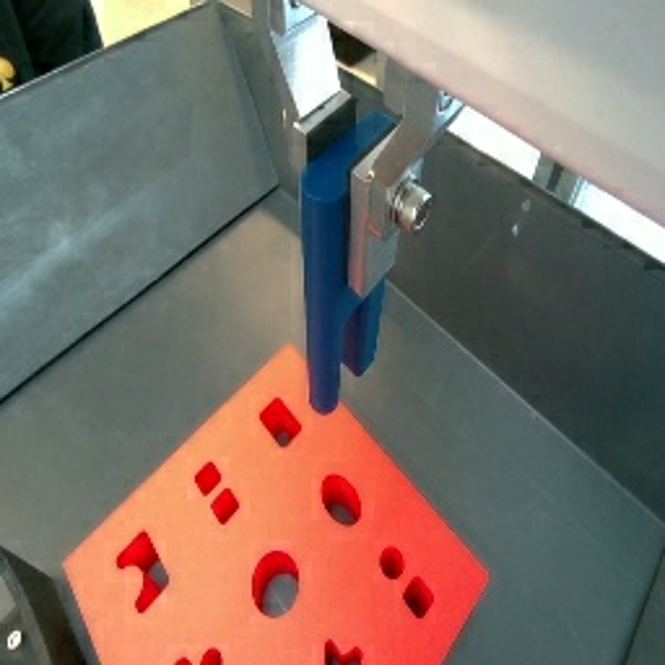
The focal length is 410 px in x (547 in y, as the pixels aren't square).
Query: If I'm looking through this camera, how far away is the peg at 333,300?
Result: 14.7 cm
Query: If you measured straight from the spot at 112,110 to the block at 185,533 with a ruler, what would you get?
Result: 36.8 cm
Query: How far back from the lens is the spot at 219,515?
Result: 33.4 cm
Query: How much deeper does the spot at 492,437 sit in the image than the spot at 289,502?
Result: 7.8 cm
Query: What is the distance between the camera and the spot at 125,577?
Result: 30.1 cm
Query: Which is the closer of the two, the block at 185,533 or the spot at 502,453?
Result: The block at 185,533
